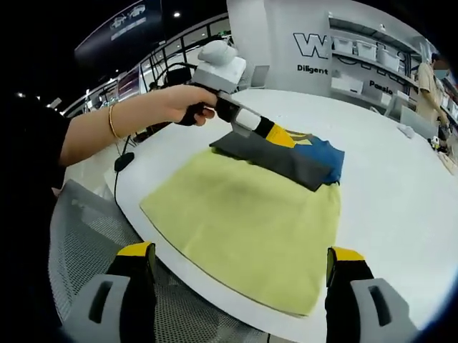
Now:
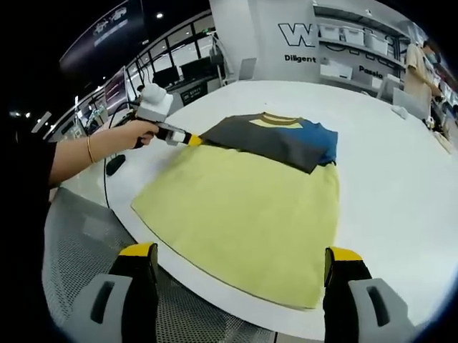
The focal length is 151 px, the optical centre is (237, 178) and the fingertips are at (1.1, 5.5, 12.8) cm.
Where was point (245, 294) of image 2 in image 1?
[248, 299]
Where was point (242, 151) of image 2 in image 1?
[252, 163]
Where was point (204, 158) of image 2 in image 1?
[215, 167]
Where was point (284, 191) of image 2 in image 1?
[289, 206]
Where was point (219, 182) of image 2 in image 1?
[228, 192]
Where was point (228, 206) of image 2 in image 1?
[236, 216]
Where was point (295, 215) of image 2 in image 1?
[297, 230]
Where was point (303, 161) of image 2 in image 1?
[309, 179]
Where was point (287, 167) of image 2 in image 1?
[293, 183]
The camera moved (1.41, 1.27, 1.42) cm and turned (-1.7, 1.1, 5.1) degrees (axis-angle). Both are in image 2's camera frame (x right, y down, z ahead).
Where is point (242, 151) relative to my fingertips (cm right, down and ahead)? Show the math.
Same point in image 1: (252, 163)
Lens distortion: small
Corrected for the turn = (252, 163) rotated by (1.7, -1.1, -5.1) degrees = (248, 157)
Parallax in x = 248 - 242 = 6 px, too small to triangulate
Depth ≈ 32.8 cm
Right of the camera ≈ 1.1 cm
Down from the camera ≈ -6.1 cm
From the fingertips = (right, down, depth) - fingertips = (1.1, -6.1, 32.8) - (1.1, 5.5, 12.8) = (0.0, -11.6, 20.0) cm
Would closing now pinch that exact spot? no
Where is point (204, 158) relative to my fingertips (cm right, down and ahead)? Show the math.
Same point in image 1: (215, 167)
Lens distortion: small
Corrected for the turn = (215, 167) rotated by (1.7, -1.1, -5.1) degrees = (211, 165)
Parallax in x = 211 - 204 = 7 px, too small to triangulate
Depth ≈ 33.3 cm
Right of the camera ≈ -7.4 cm
Down from the camera ≈ -4.5 cm
From the fingertips = (right, down, depth) - fingertips = (-7.4, -4.5, 33.3) - (1.1, 5.5, 12.8) = (-8.5, -10.0, 20.5) cm
Would closing now pinch that exact spot? no
